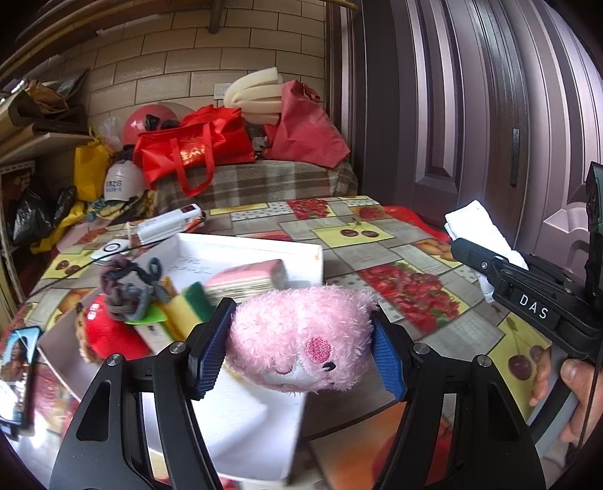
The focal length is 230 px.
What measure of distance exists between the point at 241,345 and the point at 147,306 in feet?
0.38

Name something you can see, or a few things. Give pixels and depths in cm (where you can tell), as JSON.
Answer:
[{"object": "white remote", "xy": [169, 222], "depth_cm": 42.1}, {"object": "white tray", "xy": [248, 245], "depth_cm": 34.4}, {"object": "yellow-green sponge", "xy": [184, 305], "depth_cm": 17.0}, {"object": "red soft toy", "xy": [109, 335], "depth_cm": 12.8}, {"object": "phone", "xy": [19, 362]}, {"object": "pink sponge block", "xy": [245, 279], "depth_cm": 19.8}]

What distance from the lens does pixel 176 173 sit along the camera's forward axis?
643 mm

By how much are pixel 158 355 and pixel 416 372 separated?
0.09 metres

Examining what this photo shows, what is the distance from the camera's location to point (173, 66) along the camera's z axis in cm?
70.8

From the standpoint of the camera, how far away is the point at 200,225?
46.7 centimetres

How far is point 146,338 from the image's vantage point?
148mm

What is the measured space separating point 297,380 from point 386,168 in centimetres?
95.8

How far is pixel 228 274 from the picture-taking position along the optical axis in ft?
0.69

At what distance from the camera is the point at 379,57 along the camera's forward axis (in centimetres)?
67.7

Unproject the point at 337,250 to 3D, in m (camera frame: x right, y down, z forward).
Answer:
(0.069, 0.007, 0.412)

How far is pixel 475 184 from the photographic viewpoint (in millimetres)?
548

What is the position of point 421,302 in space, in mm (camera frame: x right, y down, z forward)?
(161, 72, 269)

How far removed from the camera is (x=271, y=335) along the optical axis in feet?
0.28

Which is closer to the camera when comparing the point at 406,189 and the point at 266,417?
the point at 266,417

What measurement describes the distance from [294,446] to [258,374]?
86mm

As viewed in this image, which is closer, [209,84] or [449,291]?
[449,291]

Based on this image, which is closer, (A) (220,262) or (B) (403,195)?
(A) (220,262)
